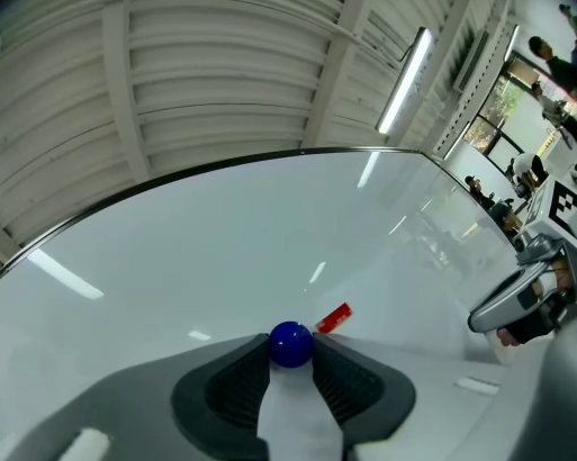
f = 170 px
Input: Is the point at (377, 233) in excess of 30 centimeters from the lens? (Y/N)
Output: N.
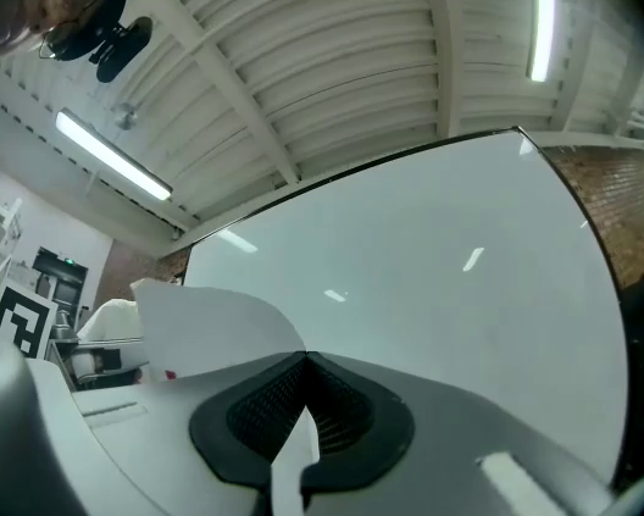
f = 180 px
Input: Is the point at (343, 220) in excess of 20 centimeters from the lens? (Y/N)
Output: Y.
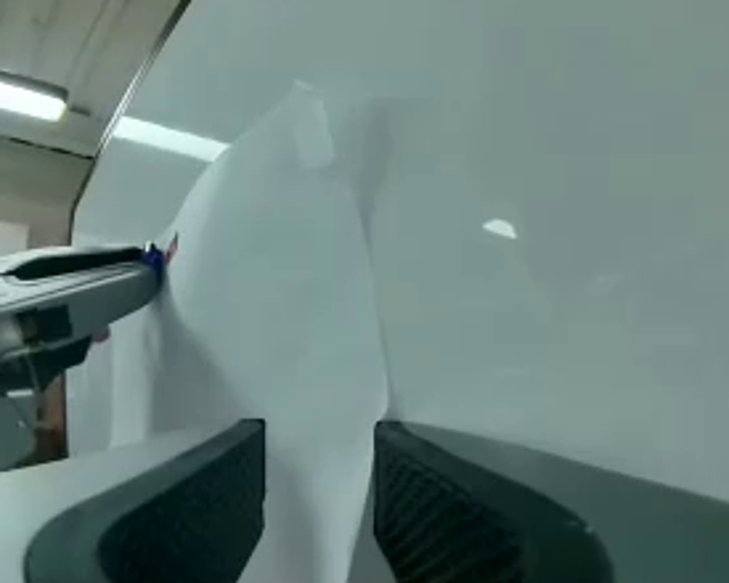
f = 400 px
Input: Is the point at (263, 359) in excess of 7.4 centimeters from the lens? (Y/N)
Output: Y.
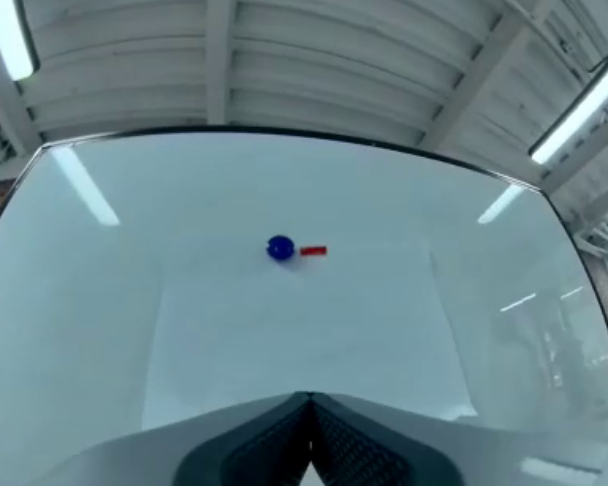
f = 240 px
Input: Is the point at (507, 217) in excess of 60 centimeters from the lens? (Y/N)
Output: N.
